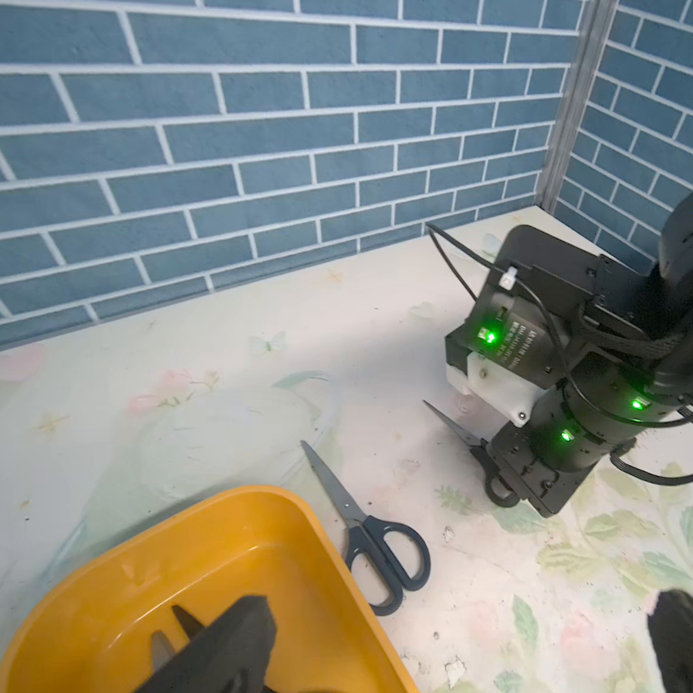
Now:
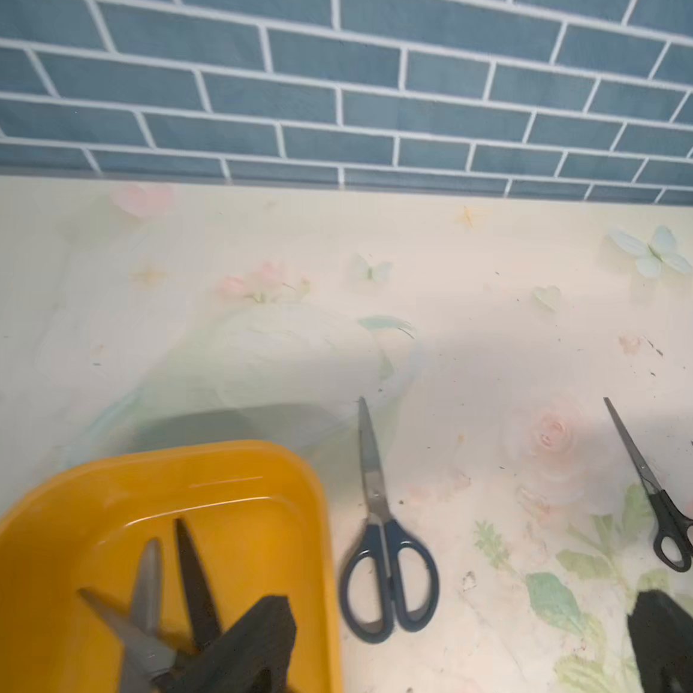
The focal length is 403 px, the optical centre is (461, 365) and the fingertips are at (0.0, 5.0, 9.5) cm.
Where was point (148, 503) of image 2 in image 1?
[136, 604]
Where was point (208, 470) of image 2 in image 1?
[187, 541]
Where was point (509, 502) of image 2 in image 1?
[455, 464]
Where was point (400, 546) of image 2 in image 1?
[383, 533]
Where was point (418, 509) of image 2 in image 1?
[386, 501]
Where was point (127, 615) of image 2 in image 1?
out of view
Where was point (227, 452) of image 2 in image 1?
[202, 511]
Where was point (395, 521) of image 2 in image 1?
[371, 517]
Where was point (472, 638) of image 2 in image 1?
[468, 571]
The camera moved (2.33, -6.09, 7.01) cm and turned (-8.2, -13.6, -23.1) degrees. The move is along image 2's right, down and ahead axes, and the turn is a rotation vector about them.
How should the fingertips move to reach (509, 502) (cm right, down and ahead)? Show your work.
Match in image 1: (455, 464)
Lens distortion: small
With the camera's turn undone = (455, 464) rotated by (8.2, 13.6, 23.1) degrees = (522, 416)
Disparity in y = 416 − 502 = -86 px
Pixels from centre = 416 − 365 = 51 px
Depth = (focal length × move down − pixels from centre × move ahead) / disparity = (403 × (-6.09) − 51 × 7.01) / (-86) = (-2454.27 − 357.51) / (-86) = -2811.78 / (-86) = 32.7 cm
Right of the camera ≈ 3.9 cm
Down from the camera ≈ 10.3 cm
From the fingertips = (right, down, depth) − fingertips = (3.9, 10.3, 32.7) − (0.0, 5.0, 9.5) = (3.9, 5.3, 23.2) cm
Would closing now pinch that exact spot? no
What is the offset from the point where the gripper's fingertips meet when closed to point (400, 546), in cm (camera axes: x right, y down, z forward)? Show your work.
Match in image 1: (383, 533)
Lens distortion: small
With the camera's turn undone = (383, 533) rotated by (8.2, 13.6, 23.1) degrees = (434, 444)
Disparity in y = 444 − 546 = -102 px
Pixels from centre = 444 − 365 = 79 px
Depth = (focal length × move down − pixels from centre × move ahead) / disparity = (403 × (-6.09) − 79 × 7.01) / (-102) = (-2454.27 − 553.79) / (-102) = -3008.06 / (-102) = 29.5 cm
Right of the camera ≈ -4.5 cm
Down from the camera ≈ 12.3 cm
From the fingertips = (right, down, depth) − fingertips = (-4.5, 12.3, 29.5) − (0.0, 5.0, 9.5) = (-4.5, 7.3, 20.0) cm
Would closing now pinch that exact spot? no
